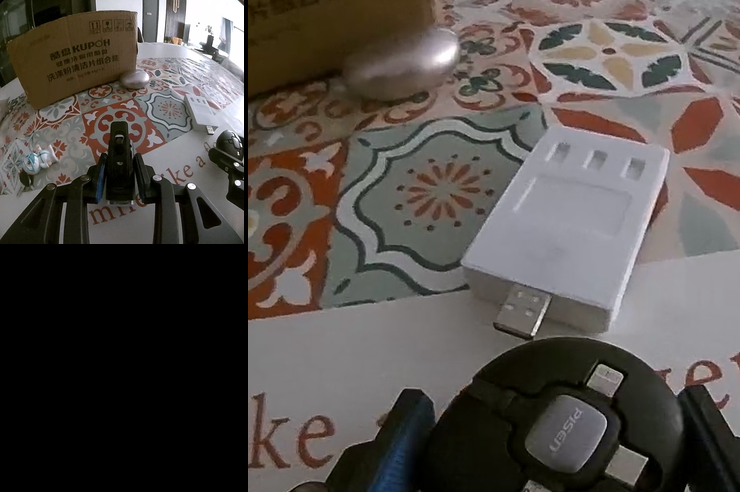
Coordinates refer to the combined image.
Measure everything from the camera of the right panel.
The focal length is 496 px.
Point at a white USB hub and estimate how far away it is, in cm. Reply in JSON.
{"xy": [568, 219], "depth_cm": 15.5}
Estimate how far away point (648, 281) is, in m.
0.159
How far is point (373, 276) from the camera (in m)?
0.164
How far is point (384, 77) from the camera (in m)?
0.219
